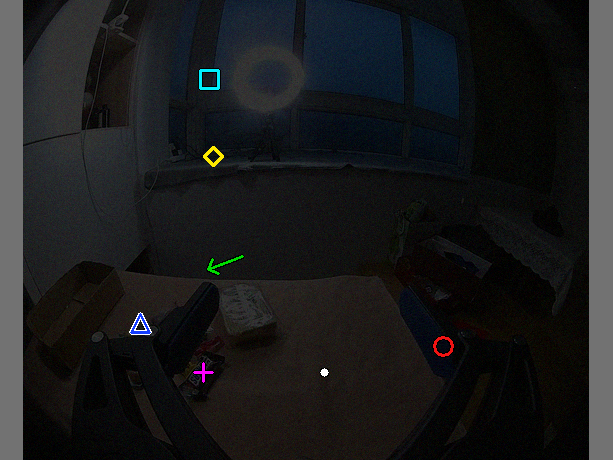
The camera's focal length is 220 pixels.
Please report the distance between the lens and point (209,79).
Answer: approx. 116.8cm
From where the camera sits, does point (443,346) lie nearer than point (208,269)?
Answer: yep
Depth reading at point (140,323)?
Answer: approx. 27.9cm
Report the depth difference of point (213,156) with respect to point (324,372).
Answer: approx. 81.1cm
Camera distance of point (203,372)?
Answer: approx. 21.8cm
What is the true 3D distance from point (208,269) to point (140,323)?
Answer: approx. 61.9cm
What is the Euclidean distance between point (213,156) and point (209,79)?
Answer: approx. 67.9cm
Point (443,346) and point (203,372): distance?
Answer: approx. 28.9cm
